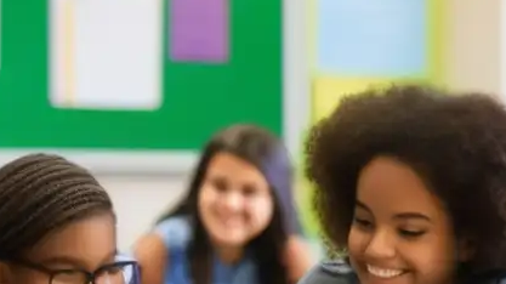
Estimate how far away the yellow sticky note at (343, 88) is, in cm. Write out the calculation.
Opposite edges: (312, 120), (391, 79)
Physical span ≈ 30.7 cm
Span in pixels = √((391 − 312)² + (120 − 79)²) = 89 px
Focal length ≈ 1510 px
Distance = focal length × physical span ÷ span in pixels = 1510 × 30.7 ÷ 89 = 520.9 cm
